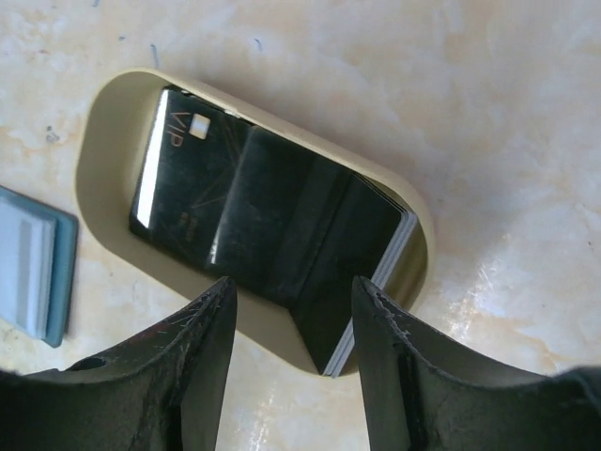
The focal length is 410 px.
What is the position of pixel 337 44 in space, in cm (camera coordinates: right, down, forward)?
(1.9, -9.0, 20.3)

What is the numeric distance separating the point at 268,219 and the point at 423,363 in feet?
0.488

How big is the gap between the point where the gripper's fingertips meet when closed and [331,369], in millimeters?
59

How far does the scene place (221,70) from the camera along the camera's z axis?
8.92 inches

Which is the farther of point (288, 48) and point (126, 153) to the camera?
point (126, 153)

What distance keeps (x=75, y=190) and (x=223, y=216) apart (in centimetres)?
8.2

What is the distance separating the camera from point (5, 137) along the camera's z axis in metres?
0.293

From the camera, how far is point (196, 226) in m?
0.224

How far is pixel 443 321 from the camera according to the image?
211 millimetres

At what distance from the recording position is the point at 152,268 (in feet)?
0.720

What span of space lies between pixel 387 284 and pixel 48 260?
0.242 metres

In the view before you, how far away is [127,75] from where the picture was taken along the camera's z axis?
0.654 feet

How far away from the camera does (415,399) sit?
0.235ft

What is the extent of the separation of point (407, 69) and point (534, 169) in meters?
0.075

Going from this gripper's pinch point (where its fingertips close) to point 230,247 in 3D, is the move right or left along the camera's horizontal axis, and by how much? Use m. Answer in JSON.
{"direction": "left", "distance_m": 0.036}

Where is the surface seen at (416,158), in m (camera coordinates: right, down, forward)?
(0.057, -0.033, 0.200)

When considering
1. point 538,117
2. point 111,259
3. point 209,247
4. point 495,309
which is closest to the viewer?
point 538,117

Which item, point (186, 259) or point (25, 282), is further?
point (25, 282)

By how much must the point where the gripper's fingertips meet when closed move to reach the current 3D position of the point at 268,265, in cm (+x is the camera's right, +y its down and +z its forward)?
(-1.5, 0.0, 7.2)

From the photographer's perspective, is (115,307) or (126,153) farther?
(115,307)

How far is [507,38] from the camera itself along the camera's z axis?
6.99 inches

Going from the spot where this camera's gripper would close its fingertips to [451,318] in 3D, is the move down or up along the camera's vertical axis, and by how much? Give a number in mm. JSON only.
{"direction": "down", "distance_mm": 26}

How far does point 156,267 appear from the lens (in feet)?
0.722

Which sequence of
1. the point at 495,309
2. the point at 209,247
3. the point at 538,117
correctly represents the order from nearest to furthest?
the point at 538,117 < the point at 495,309 < the point at 209,247

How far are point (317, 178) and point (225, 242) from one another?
0.063 metres

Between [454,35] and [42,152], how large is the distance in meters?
0.272

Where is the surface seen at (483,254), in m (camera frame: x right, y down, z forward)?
(0.090, 0.014, 0.197)
